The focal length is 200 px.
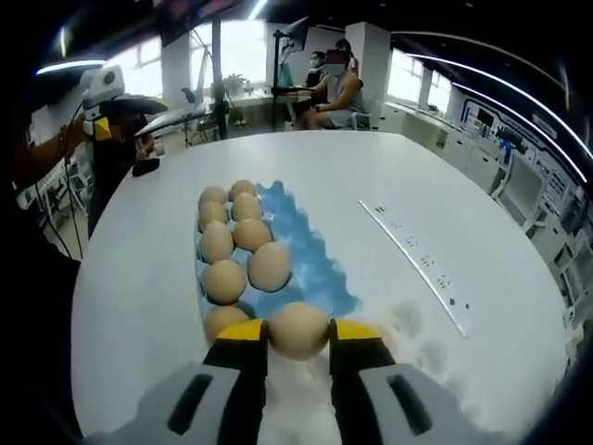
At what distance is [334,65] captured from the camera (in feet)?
4.842

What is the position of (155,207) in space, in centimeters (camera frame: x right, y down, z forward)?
(-29.0, -4.3, 31.3)

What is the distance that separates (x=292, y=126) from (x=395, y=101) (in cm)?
407.6

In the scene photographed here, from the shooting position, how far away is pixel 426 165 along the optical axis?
1.790ft

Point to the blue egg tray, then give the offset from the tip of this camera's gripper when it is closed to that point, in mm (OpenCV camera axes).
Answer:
[310, 269], offset (1, -11, 80)

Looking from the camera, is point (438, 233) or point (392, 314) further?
point (438, 233)

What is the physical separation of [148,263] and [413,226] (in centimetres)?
43.4

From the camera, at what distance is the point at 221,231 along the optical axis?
0.201m

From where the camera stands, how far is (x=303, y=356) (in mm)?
95

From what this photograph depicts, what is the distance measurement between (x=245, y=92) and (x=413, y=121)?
261.8 centimetres

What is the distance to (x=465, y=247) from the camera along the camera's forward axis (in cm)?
27.3

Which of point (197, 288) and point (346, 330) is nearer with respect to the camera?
point (346, 330)

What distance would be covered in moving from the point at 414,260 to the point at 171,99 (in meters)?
4.666

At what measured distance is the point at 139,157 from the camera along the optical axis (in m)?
0.793

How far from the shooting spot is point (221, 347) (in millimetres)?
71

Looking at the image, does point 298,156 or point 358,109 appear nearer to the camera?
point 298,156

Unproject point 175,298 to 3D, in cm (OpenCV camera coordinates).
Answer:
(-14.8, 8.4, 18.8)

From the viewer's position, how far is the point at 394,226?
302mm
